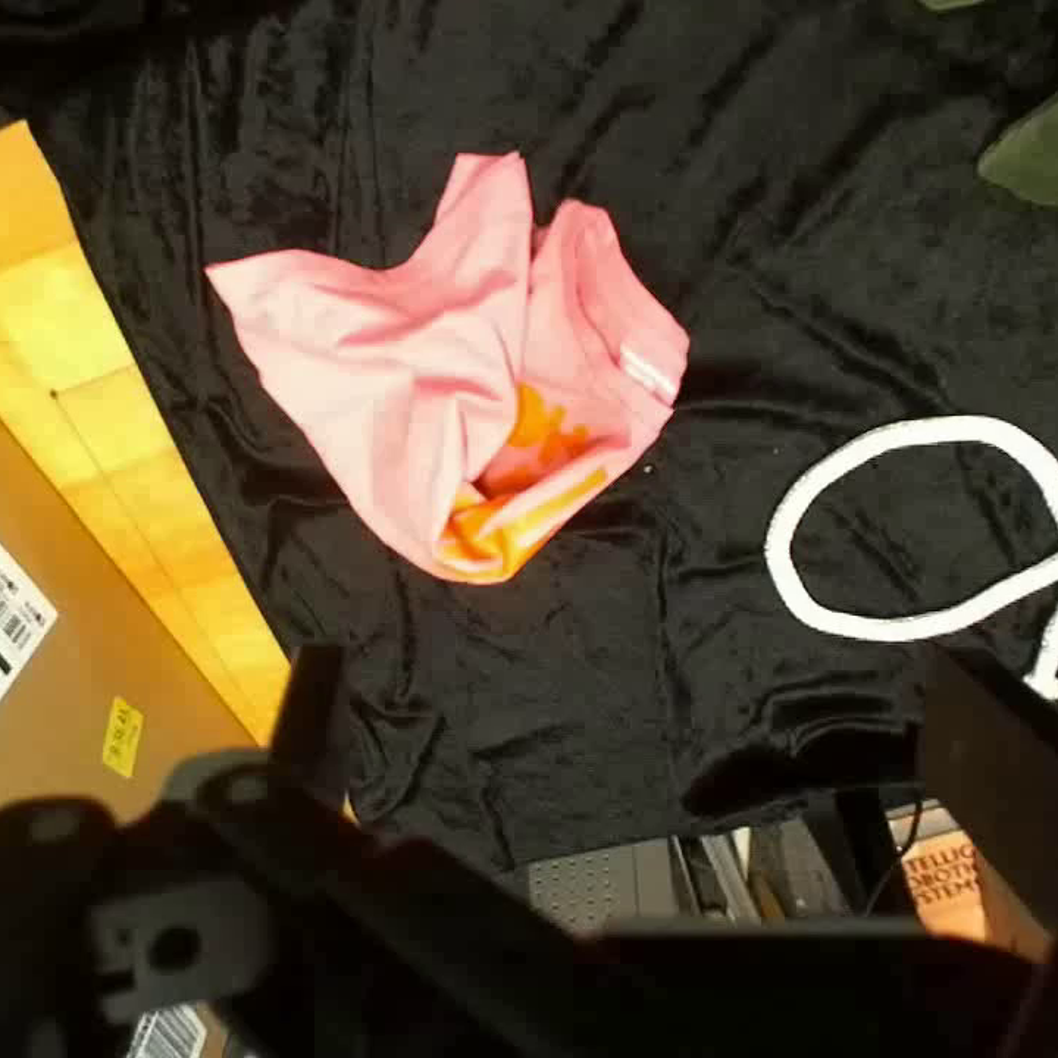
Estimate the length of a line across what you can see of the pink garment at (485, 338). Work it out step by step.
Actual size ≈ 20.3 cm
Edges: (318, 449), (619, 251)
Apparent size = sqrt((619 - 318)^2 + (449 - 251)^2) = 360 px
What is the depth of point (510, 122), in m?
0.554
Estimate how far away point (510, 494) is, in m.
0.574
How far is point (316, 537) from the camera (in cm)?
69.4
